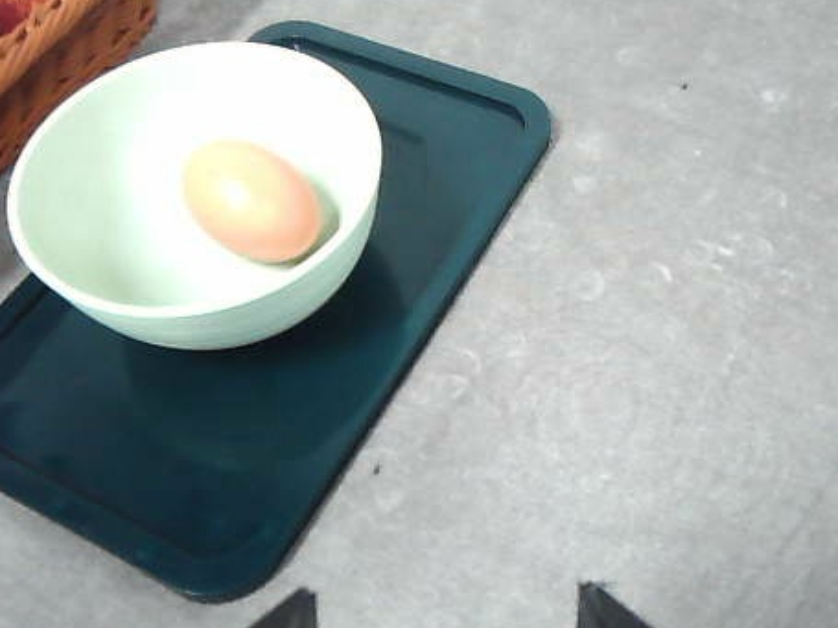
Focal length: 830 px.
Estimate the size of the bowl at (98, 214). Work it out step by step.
Real size ≈ 12.8 cm
Edges: (8, 196), (376, 196)
Size in pixels = 376 - 8 = 368 px
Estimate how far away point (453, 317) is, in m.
0.338
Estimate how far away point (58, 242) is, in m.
0.302
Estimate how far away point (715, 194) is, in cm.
36.2
